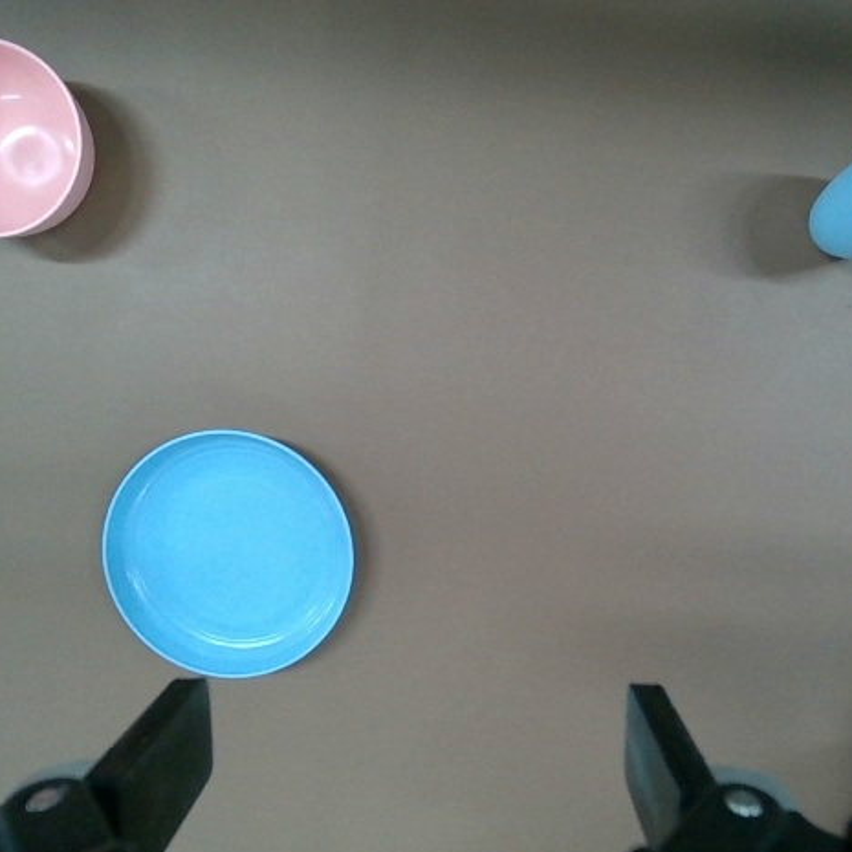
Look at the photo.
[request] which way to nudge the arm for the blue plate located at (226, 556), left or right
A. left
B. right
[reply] A. left
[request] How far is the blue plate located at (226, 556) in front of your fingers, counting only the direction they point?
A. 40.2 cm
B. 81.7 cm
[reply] A. 40.2 cm
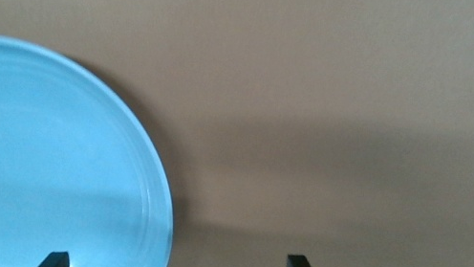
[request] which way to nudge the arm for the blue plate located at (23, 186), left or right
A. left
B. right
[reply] A. left
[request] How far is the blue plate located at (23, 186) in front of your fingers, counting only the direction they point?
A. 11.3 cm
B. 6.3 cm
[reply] B. 6.3 cm
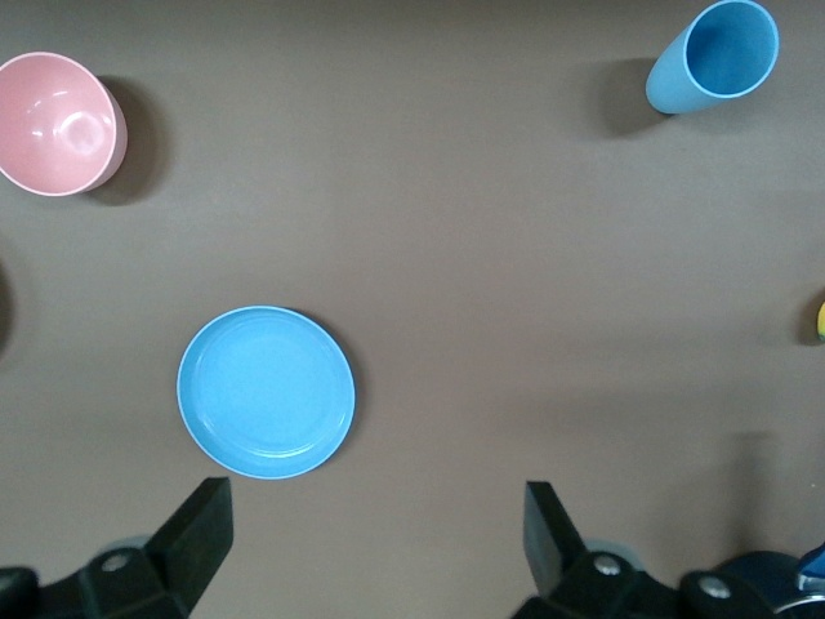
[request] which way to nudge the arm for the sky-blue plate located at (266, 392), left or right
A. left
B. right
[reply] A. left
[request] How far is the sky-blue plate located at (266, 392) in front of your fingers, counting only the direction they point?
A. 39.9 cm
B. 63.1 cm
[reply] A. 39.9 cm
